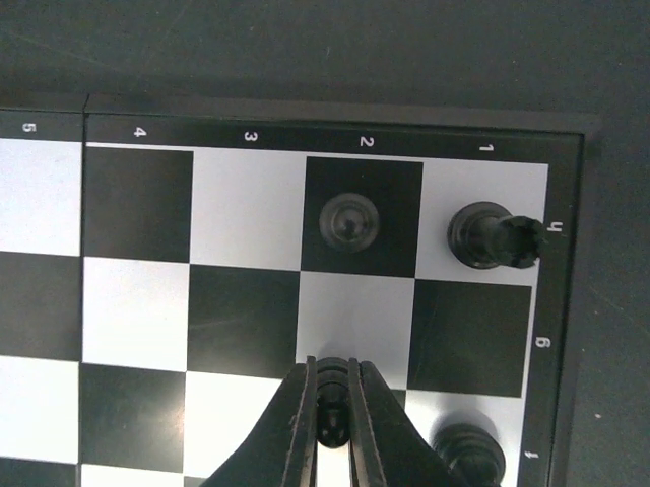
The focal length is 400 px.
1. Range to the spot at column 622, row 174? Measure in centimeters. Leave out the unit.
11.8
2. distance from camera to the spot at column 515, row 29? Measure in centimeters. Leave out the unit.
11.7
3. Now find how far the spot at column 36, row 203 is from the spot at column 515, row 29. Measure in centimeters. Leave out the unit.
14.9
